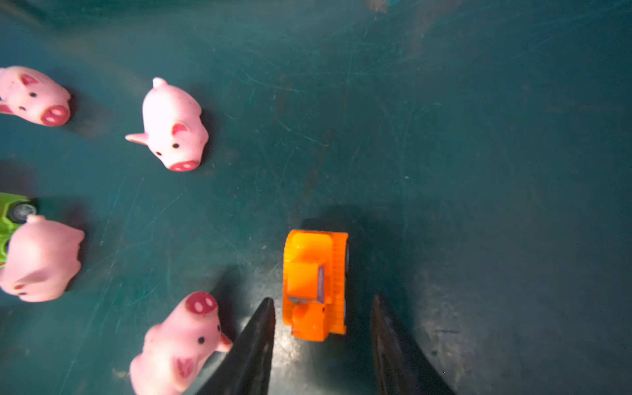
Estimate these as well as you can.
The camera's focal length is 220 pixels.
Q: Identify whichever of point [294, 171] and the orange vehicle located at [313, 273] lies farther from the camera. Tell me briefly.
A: Point [294, 171], I'd say.
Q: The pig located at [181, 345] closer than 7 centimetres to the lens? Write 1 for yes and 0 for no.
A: 0
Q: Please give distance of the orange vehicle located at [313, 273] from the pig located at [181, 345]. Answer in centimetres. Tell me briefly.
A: Roughly 6.9 centimetres.
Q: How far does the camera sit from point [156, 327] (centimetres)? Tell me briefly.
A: 10.2 centimetres or so.
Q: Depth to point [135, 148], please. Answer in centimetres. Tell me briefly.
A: Maybe 15.6 centimetres.
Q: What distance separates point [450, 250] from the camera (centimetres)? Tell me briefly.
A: Somewhere near 10.6 centimetres.
